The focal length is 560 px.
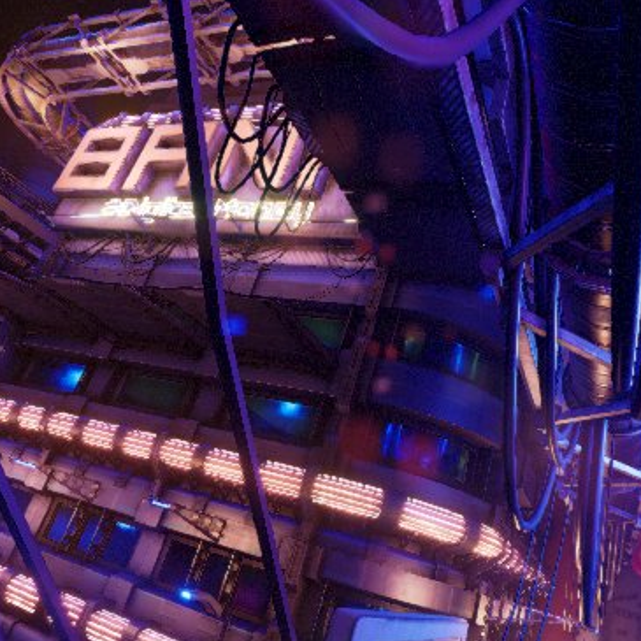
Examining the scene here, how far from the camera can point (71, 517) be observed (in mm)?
19626

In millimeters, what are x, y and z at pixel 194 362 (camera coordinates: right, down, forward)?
(-4136, 1385, 19512)

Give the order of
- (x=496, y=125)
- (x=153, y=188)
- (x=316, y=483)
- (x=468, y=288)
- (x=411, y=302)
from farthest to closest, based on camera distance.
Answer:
(x=153, y=188)
(x=411, y=302)
(x=468, y=288)
(x=316, y=483)
(x=496, y=125)

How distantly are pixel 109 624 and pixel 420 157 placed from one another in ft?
46.4

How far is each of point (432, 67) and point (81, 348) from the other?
22.1 meters

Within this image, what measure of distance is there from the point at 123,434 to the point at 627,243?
18.0 metres

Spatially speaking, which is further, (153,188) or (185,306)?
(153,188)

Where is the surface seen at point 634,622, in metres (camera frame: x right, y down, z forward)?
(16.43, 15.71, 28.04)

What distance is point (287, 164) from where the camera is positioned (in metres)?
19.6

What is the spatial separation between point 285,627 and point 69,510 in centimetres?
2079

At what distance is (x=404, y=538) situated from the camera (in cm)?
1473

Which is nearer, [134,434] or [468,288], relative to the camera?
[468,288]

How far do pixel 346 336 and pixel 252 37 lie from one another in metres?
9.75

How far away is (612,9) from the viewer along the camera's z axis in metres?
3.00

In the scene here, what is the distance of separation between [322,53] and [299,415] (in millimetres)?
10807

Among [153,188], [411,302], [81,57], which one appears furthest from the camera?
[81,57]

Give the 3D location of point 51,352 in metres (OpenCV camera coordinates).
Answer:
(-10.33, 1.19, 23.25)

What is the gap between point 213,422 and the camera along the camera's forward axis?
60.0ft

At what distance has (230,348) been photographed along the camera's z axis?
1.14m

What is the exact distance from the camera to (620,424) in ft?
29.4

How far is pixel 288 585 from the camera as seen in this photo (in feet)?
47.3

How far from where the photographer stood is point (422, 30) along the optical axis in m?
3.41
